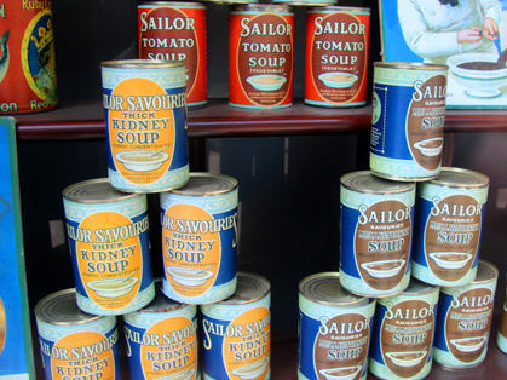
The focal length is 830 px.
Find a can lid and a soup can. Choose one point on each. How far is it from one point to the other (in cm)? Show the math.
Can lid: pixel (96, 193), depth ≈ 71.3 cm
Soup can: pixel (108, 247), depth ≈ 69.9 cm
Gap across the image ≈ 4.8 cm
Depth gap = 71.3 - 69.9 = 1.4 cm
Total distance = √(gap across the image² + depth gap²) = √(4.8² + 1.4²) = 5.0 cm
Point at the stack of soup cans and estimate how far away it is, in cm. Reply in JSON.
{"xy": [399, 252], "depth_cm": 75.5}
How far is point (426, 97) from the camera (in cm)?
73.0
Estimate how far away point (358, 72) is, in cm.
77.9
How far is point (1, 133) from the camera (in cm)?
68.8
